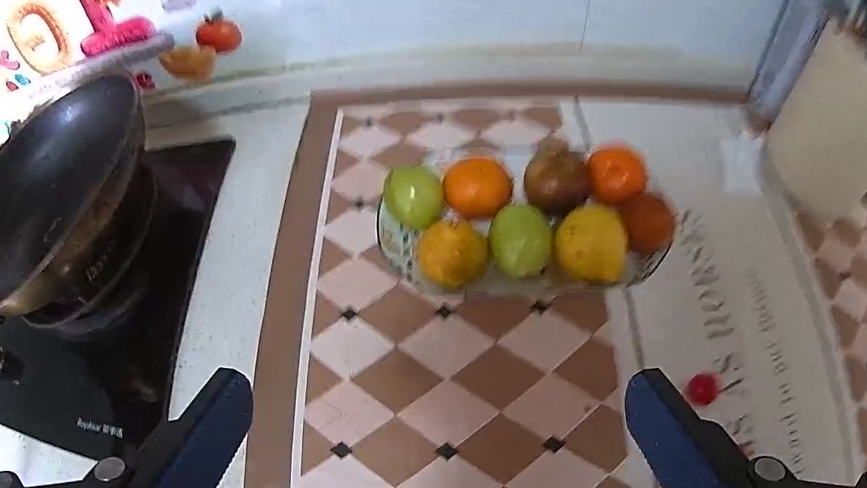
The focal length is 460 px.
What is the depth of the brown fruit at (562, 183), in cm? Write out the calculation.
Real size: about 6.2 cm
Endpoints: (529, 161), (586, 199)
Size in the image = sqrt((586 - 529)^2 + (199 - 161)^2) = 69 px
Distance = focal length * real size / size in the image = 460 * 6.2 / 69 = 41.3 cm
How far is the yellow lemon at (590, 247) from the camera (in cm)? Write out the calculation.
Real size: about 6.5 cm
Endpoints: (584, 281), (598, 204)
Size in the image = sqrt((598 - 584)^2 + (281 - 204)^2) = 78 px
Distance = focal length * real size / size in the image = 460 * 6.5 / 78 = 38.3 cm
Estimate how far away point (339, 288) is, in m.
0.414
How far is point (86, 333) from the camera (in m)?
0.390
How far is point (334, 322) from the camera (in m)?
0.396
